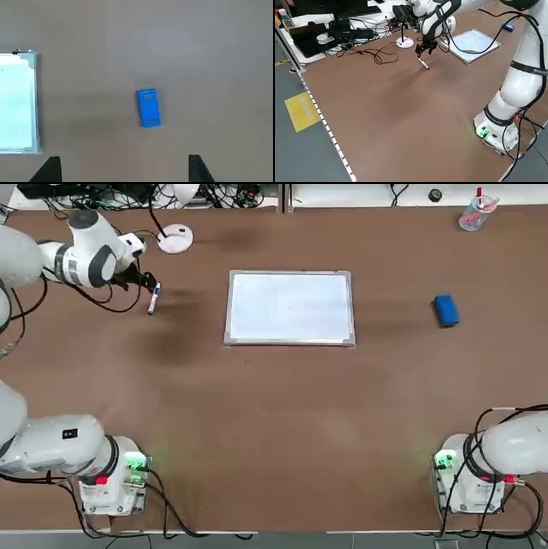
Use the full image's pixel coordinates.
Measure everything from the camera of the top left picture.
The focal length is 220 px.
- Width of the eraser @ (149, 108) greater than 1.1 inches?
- Yep.
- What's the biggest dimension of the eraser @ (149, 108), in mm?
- 113 millimeters.
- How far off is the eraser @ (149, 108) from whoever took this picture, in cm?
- 61.9 centimeters.
